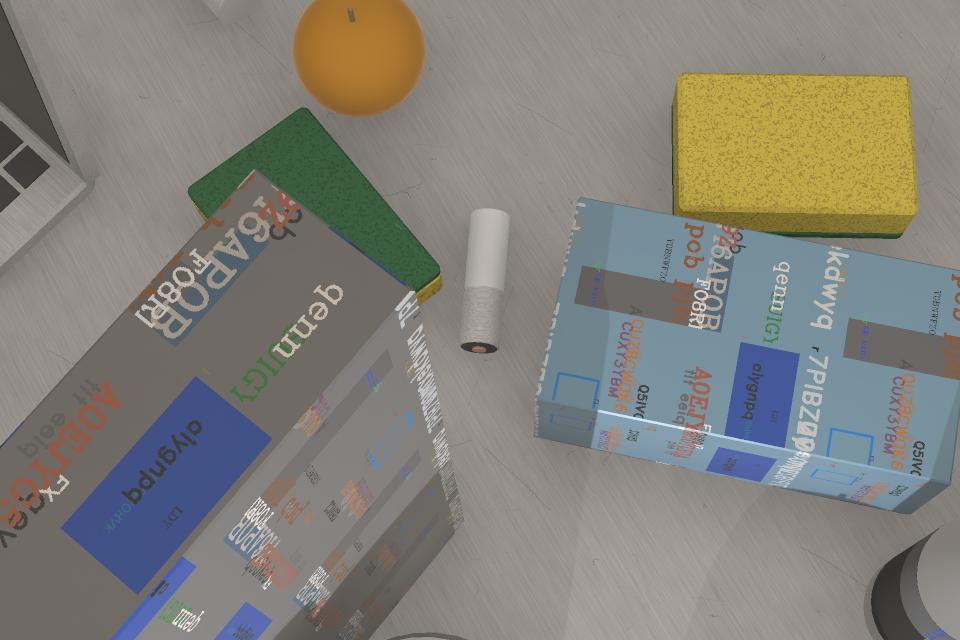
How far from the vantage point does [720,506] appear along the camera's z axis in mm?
654

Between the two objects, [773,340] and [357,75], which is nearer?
[773,340]

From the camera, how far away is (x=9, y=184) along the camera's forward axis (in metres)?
0.70

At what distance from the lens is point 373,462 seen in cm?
43.5

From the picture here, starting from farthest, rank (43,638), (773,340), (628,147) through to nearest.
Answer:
(628,147) → (773,340) → (43,638)

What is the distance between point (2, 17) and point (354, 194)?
17.2 centimetres

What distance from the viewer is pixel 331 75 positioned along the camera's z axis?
2.205ft

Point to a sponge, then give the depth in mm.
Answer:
(795,153), 670 mm

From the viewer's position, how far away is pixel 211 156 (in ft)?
2.34

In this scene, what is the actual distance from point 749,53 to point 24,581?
0.49m

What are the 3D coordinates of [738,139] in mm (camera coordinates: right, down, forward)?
(118, -82, 673)

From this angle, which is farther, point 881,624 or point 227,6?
point 227,6

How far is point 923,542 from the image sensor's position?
1.849 feet

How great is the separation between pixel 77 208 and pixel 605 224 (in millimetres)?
260

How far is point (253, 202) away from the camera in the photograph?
365 mm

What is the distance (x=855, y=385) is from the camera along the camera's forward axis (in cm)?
60.0

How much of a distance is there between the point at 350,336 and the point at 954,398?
0.33 metres

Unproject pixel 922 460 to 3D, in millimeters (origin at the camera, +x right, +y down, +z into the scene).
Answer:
(177, 56, 590)
